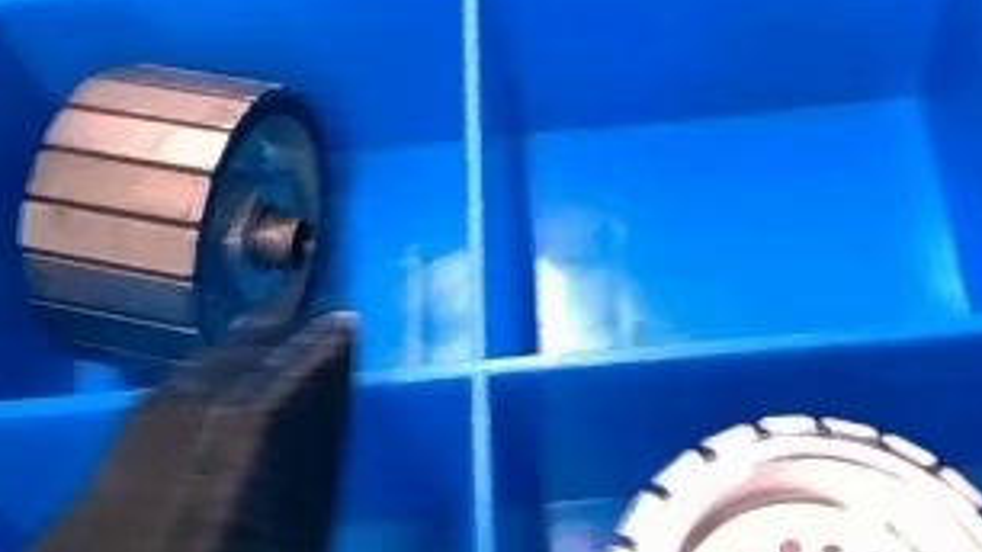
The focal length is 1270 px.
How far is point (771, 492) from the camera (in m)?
0.10
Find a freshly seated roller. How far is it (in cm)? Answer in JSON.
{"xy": [171, 235], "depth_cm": 12.1}
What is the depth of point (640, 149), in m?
0.16
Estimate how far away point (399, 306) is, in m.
0.15
